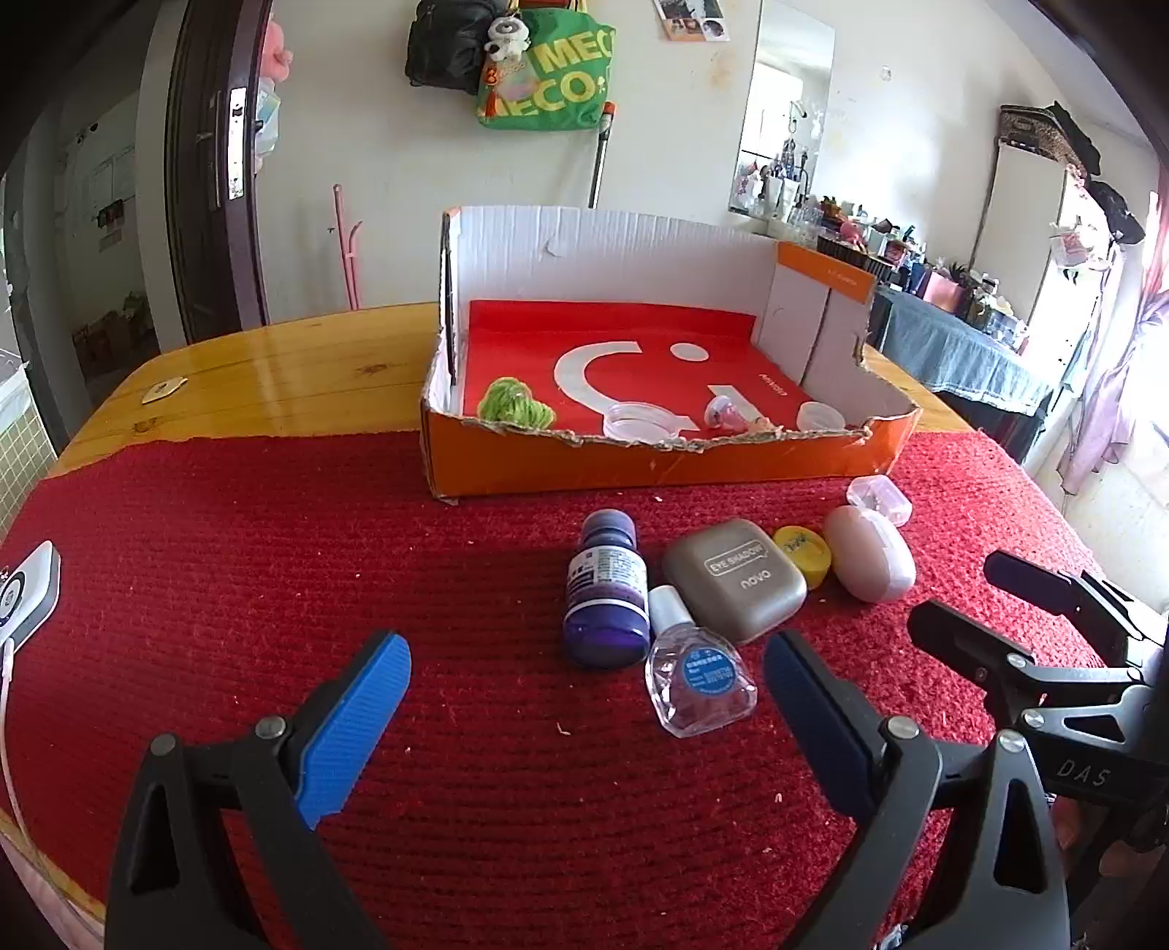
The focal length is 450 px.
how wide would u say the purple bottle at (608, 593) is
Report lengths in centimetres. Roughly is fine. It measures about 3cm.
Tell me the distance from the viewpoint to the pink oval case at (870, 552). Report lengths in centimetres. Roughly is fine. I'd say 18cm.
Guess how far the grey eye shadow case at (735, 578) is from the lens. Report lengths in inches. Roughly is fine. I'd say 6in.
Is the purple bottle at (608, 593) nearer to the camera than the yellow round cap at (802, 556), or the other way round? It's the purple bottle.
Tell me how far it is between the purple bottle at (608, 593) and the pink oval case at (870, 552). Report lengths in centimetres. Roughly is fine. My estimate is 13cm.
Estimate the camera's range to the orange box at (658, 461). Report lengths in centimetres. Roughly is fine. Close to 21cm.
